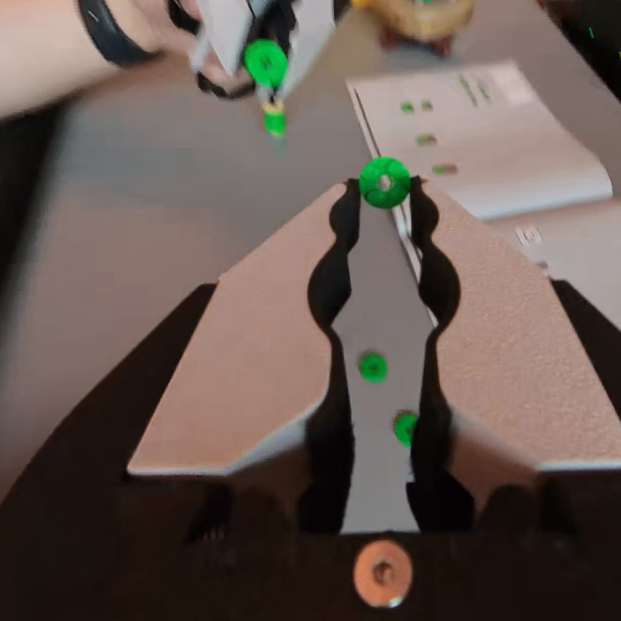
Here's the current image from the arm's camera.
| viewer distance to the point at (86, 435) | 7.8 centimeters |
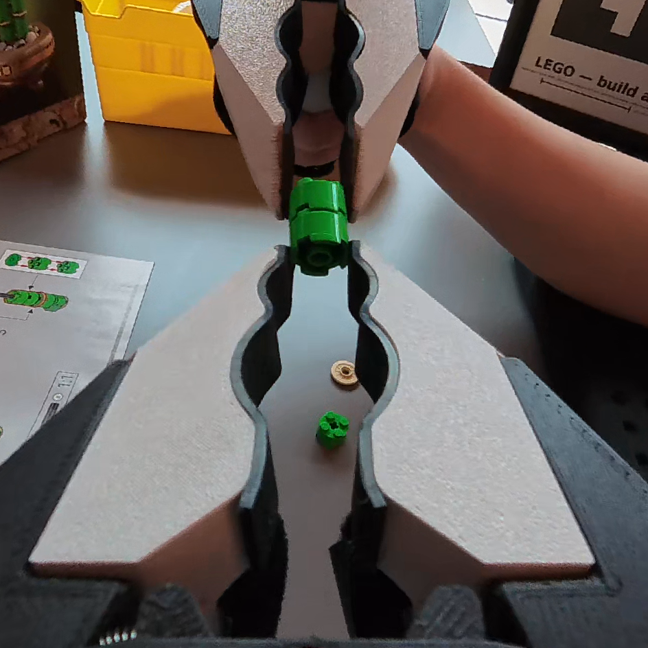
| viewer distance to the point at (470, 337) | 10.0 centimeters |
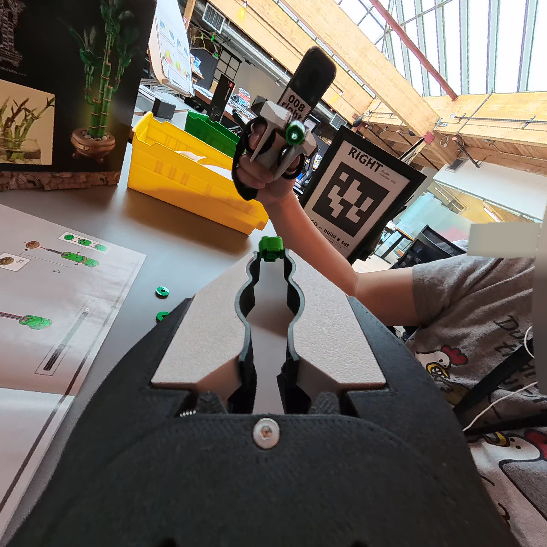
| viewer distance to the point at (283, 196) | 36.4 centimeters |
